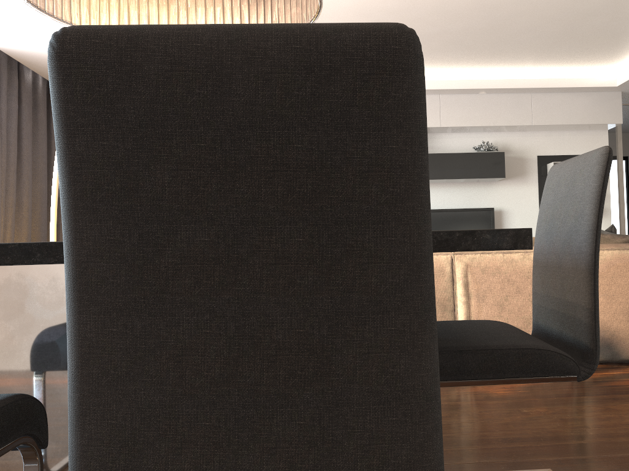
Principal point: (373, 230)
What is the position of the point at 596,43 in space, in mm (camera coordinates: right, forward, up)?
(2283, 5531, 1910)

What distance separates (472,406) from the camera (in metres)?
2.37

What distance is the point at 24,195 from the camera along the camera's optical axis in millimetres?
5358

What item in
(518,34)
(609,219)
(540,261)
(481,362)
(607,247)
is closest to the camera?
(481,362)

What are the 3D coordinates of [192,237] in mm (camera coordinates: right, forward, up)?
(-185, 552, -8)

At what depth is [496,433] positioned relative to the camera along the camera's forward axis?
2.05 m

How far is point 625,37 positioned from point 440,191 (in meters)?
2.68

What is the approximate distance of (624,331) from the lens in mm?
2986

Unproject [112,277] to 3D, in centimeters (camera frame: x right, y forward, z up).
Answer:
(-27, 56, -5)

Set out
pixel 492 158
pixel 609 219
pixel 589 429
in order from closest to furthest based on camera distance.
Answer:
pixel 589 429, pixel 492 158, pixel 609 219

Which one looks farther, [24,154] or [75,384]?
[24,154]

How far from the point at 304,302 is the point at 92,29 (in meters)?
0.34

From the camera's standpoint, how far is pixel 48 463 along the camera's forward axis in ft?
4.54

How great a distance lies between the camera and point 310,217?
555 millimetres

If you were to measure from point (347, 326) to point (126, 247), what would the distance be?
0.24 metres

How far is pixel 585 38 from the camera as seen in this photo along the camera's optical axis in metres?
5.38

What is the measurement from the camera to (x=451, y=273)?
123 inches

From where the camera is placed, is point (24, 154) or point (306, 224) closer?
point (306, 224)

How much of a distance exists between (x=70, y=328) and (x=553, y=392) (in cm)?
240

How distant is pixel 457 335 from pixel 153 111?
3.49ft

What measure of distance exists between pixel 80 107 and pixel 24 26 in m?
4.67

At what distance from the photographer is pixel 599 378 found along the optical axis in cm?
278

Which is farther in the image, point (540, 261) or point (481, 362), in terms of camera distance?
point (540, 261)
